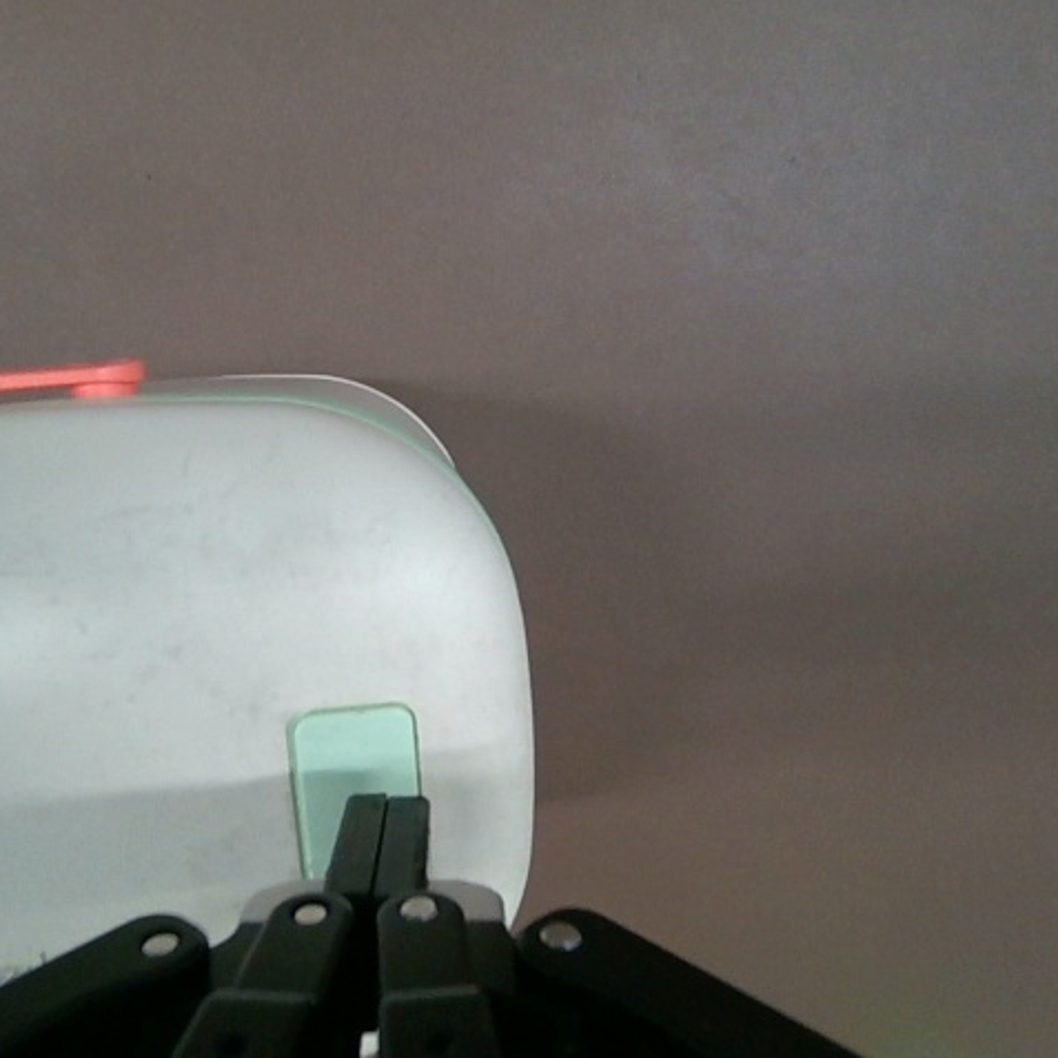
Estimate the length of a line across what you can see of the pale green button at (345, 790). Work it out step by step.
Physical size ≈ 2.6 cm
Endpoints: (294, 795), (420, 784)
Apparent size = √((420 − 294)² + (795 − 784)²) = 126 px
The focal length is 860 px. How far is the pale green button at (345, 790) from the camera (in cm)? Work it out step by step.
Depth = focal length × physical size ÷ apparent size = 860 × 2.6 ÷ 126 = 17.7 cm
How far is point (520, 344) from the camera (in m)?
0.334
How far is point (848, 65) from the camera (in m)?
0.317
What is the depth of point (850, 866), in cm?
39.7
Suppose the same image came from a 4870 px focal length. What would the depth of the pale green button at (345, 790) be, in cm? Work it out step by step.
Depth = focal length × physical size ÷ apparent size = 4870 × 2.6 ÷ 126 = 100.5 cm
